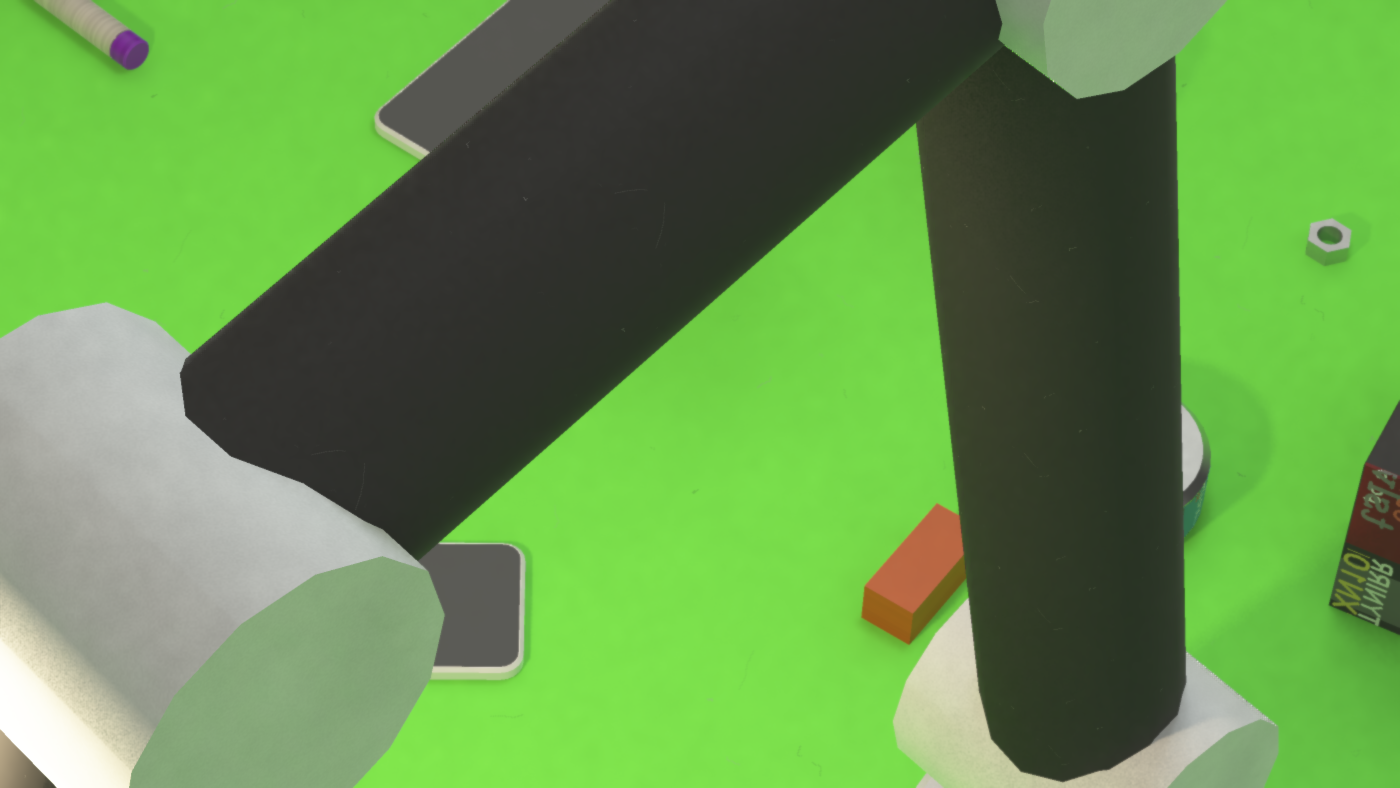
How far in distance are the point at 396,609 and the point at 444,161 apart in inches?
4.68

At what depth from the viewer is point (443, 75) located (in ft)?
6.195

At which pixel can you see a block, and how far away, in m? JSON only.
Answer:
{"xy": [917, 577], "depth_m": 1.679}

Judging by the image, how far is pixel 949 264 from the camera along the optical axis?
47.60 inches

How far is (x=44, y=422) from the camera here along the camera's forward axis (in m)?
0.960

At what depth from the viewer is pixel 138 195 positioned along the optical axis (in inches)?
72.51

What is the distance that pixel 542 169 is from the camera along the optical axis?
991 mm

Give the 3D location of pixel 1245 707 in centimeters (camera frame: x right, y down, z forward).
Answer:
(20.7, 11.9, 147.9)

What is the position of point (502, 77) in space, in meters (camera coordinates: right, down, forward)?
(-0.096, -0.153, 1.889)

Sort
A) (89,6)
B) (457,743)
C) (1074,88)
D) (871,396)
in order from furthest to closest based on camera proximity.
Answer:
(89,6) > (871,396) > (457,743) > (1074,88)

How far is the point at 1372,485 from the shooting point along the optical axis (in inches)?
64.41

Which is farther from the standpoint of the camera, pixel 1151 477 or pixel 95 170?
pixel 95 170

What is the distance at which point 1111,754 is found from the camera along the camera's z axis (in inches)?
56.98

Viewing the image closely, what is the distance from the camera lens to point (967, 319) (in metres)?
1.225

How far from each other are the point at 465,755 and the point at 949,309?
0.477 m

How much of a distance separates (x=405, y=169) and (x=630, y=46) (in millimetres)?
861

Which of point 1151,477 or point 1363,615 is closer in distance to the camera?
point 1151,477

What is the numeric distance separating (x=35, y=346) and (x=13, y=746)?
0.334 ft
